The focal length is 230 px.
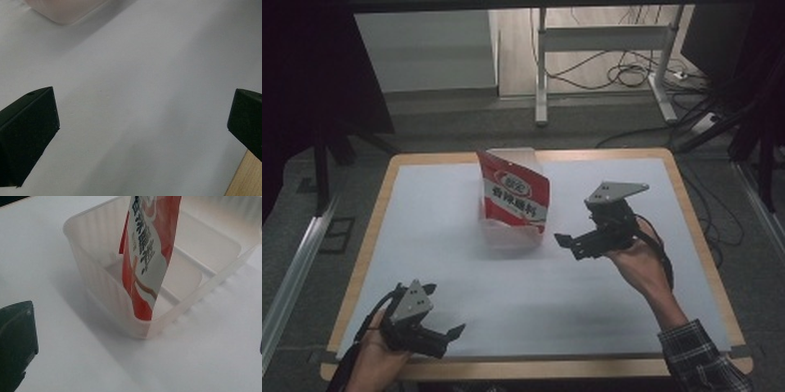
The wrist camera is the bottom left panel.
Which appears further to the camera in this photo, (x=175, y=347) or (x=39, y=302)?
(x=39, y=302)

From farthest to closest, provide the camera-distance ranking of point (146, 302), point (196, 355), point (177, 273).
point (177, 273), point (196, 355), point (146, 302)

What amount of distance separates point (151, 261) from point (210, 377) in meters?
0.142

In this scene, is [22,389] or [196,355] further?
[196,355]

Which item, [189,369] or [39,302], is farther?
[39,302]

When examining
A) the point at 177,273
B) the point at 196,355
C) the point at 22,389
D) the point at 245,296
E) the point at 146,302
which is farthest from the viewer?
the point at 245,296

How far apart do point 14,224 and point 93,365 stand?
0.294m

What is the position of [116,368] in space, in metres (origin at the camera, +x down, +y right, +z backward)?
(0.079, -0.015, -0.246)

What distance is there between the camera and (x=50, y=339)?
265 millimetres

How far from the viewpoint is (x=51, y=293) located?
12.08 inches

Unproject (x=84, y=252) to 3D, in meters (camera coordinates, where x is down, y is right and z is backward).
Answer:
(-0.041, -0.045, -0.227)

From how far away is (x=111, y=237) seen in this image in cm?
31.1

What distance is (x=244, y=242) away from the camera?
0.337 meters

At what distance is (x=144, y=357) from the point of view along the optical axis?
9.98 inches

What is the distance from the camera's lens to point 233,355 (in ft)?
0.841

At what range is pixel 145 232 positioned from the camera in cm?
20.0

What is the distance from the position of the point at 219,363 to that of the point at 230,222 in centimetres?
20.7

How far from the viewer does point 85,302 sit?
29.7 cm

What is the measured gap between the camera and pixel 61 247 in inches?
14.23

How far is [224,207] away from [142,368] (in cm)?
25.5

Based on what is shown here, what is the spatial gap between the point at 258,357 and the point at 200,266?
5.66 inches

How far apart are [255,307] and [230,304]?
3.1 cm

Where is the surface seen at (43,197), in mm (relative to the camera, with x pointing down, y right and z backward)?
(-187, -169, -449)
